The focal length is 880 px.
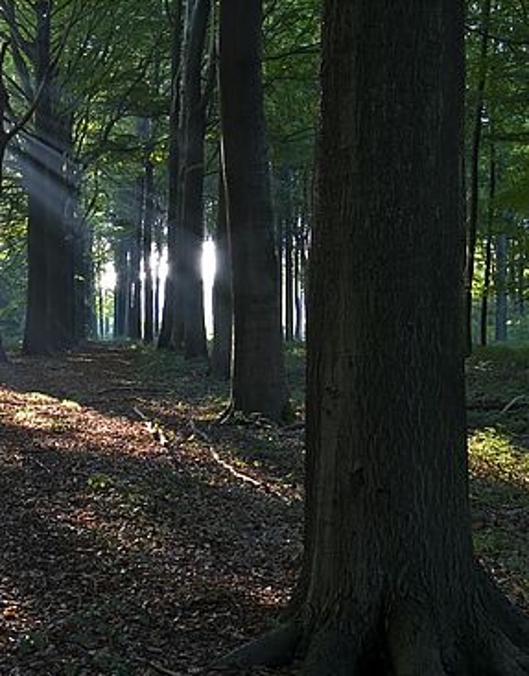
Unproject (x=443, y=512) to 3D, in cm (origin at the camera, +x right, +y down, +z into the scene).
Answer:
(75, 74, 375)

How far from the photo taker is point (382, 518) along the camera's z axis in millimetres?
3692

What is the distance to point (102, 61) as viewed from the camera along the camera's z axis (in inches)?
826

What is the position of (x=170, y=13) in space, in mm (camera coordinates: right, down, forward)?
(-2123, -7328, 19732)

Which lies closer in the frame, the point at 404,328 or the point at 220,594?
the point at 404,328

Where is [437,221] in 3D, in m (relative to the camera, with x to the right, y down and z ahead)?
(0.72, -0.49, 3.68)

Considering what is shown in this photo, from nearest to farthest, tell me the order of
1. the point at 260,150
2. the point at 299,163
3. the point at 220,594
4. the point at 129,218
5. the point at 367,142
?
the point at 367,142, the point at 220,594, the point at 260,150, the point at 299,163, the point at 129,218

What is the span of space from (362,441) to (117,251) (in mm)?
47103

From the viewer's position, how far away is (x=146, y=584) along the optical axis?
16.3 ft

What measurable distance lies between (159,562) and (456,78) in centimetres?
331

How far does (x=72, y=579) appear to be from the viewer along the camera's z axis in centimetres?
508

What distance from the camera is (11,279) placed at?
47929mm

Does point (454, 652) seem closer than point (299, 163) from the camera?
Yes

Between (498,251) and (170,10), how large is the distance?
2198cm

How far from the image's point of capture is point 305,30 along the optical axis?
687 inches

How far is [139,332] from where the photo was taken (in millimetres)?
40580

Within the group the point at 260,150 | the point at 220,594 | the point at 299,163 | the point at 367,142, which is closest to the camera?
the point at 367,142

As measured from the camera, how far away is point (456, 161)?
3.75 meters

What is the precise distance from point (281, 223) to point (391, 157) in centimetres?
3011

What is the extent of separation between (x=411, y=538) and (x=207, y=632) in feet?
3.87

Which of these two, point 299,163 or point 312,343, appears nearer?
point 312,343

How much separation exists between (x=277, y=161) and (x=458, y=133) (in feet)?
69.8

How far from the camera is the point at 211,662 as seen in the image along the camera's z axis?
12.8ft
